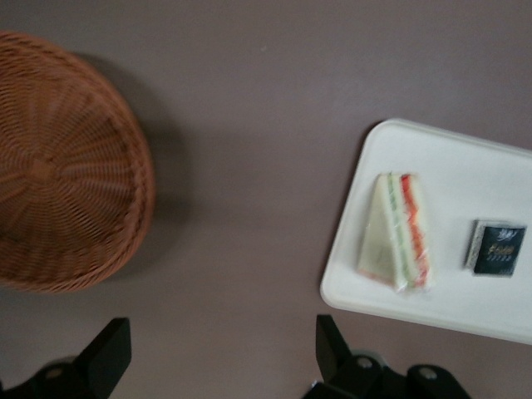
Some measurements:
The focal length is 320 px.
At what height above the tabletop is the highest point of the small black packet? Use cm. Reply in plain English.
The top of the small black packet is 3.1 centimeters above the tabletop.
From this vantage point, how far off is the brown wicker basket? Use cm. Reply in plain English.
From where the picture was taken, the brown wicker basket is about 39.6 centimeters away.
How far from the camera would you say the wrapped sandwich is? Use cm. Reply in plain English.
The wrapped sandwich has a depth from the camera of 36.2 centimeters.
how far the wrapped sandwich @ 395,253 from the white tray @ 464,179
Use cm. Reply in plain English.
A straight line from the wrapped sandwich @ 395,253 to the white tray @ 464,179 would be 14.9 centimeters long.
